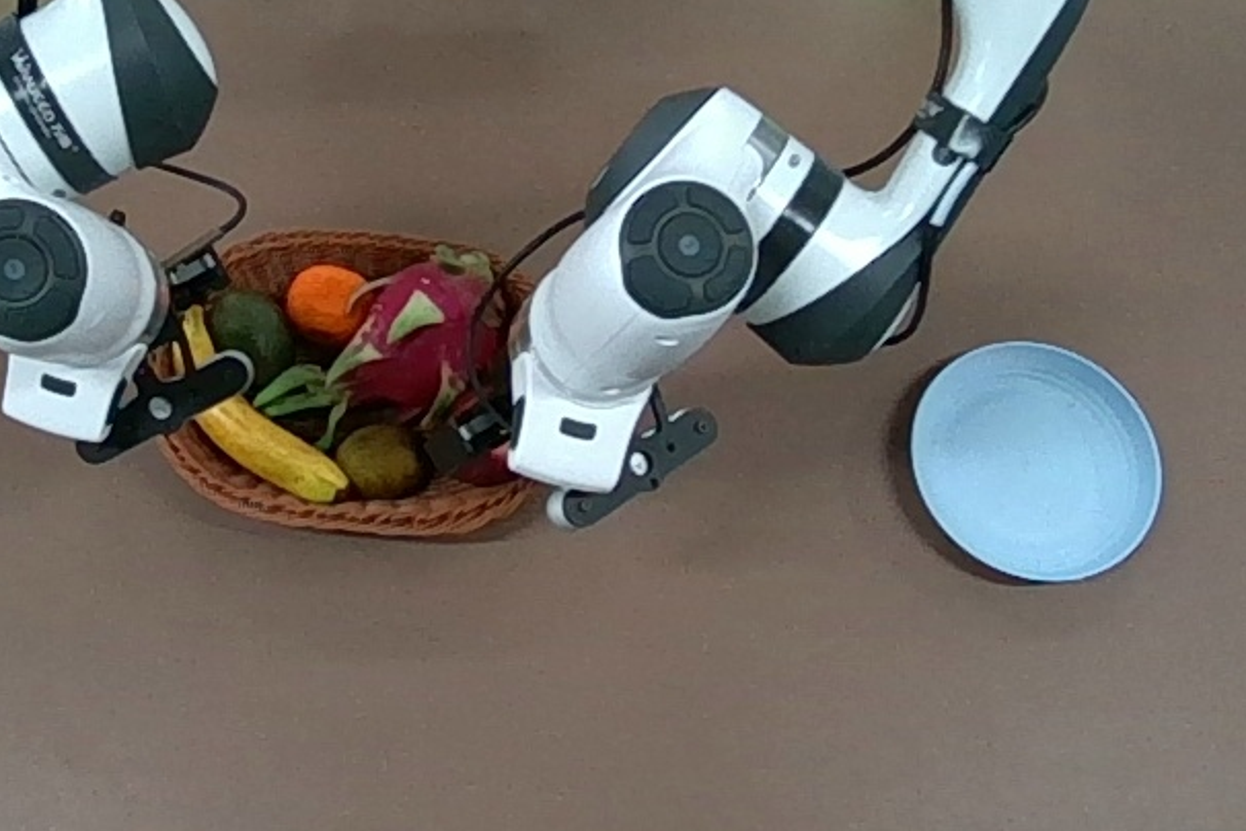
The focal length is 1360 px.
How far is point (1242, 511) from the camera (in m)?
1.09
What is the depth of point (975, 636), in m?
1.05
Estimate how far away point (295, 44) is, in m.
1.26
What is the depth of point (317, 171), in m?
1.21
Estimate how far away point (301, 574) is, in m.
1.08
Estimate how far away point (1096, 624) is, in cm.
105.5
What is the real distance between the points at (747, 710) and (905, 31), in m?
0.64
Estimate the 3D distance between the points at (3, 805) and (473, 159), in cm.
65.7
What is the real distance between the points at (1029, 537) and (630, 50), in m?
0.55
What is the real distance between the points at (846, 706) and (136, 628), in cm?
55.4
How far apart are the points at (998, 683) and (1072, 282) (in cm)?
35.3
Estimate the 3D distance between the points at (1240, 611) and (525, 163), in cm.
68.1
